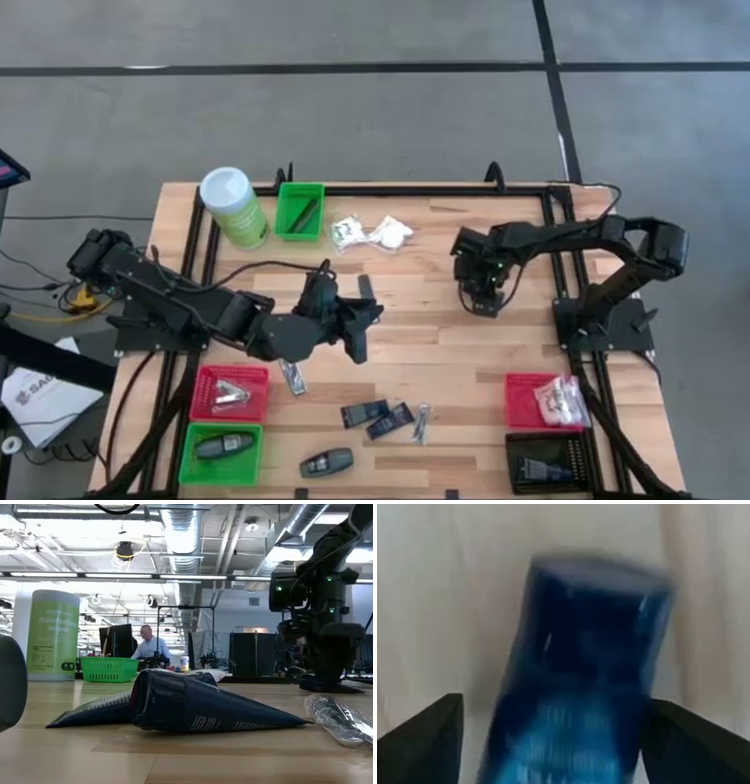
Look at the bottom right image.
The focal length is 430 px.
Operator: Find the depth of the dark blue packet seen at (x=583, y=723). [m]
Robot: about 0.087 m
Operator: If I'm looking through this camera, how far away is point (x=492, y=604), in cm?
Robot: about 10.4 cm
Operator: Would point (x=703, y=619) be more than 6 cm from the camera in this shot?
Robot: yep
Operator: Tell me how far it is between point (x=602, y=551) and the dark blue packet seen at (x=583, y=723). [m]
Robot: about 0.040 m
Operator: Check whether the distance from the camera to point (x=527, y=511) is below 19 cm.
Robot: yep
